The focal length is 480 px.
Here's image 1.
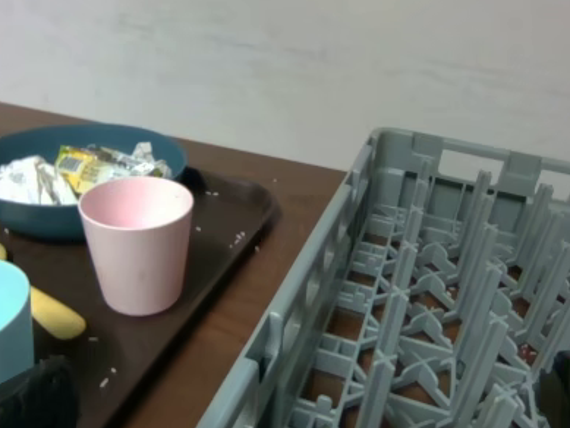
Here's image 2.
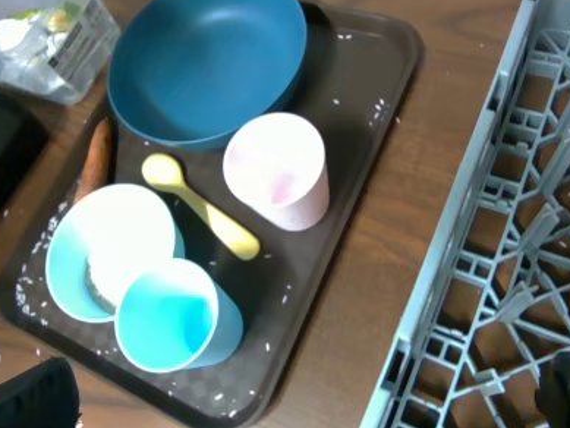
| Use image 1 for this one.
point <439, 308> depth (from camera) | 38.2 cm |
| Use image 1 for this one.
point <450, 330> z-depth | 35.8 cm |
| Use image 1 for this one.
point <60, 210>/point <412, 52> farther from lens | point <412, 52> |
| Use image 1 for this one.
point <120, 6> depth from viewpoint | 62.2 cm |
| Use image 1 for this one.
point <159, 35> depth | 62.5 cm |
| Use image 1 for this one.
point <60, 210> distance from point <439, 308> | 31.4 cm |
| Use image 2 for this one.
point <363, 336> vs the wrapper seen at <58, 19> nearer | point <363, 336> |
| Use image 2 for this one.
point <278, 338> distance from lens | 38.4 cm |
